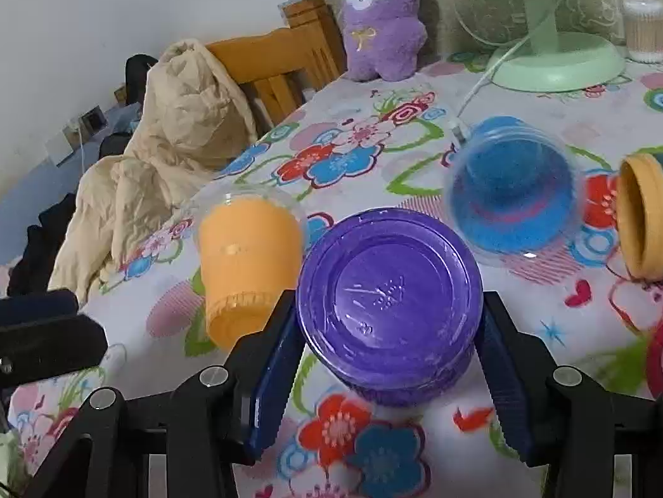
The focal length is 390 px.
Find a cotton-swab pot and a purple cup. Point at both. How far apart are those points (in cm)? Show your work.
Cotton-swab pot: at (643, 28), depth ≈ 35.4 cm
Purple cup: at (389, 304), depth ≈ 10.6 cm
Offset across the image ≈ 37.8 cm
Depth offset = 35.4 − 10.6 = 24.8 cm
Total distance = √(offset across the image² + depth offset²) = √(37.8² + 24.8²) = 45.2 cm
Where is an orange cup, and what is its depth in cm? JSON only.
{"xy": [246, 259], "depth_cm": 19.4}
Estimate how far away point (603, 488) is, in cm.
4.2
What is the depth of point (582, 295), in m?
0.179
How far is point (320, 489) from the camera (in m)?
0.135
